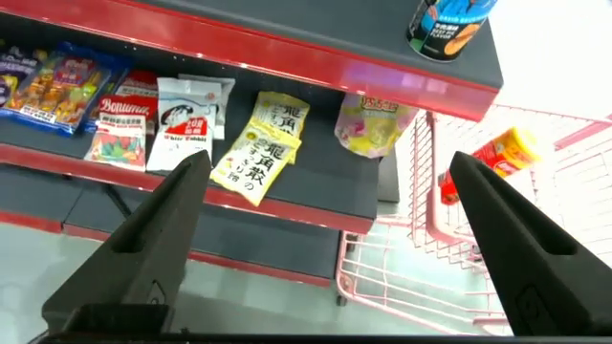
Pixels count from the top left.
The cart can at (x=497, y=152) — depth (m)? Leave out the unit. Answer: 0.496
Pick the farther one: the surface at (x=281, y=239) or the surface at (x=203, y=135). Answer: surface at (x=281, y=239)
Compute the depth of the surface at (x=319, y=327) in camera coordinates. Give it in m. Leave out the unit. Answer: 1.041
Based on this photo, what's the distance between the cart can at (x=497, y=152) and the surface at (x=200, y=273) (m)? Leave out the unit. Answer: 0.938
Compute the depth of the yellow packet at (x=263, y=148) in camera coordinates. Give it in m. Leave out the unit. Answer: 0.703
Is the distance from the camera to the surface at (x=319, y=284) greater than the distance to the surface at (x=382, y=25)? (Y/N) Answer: Y
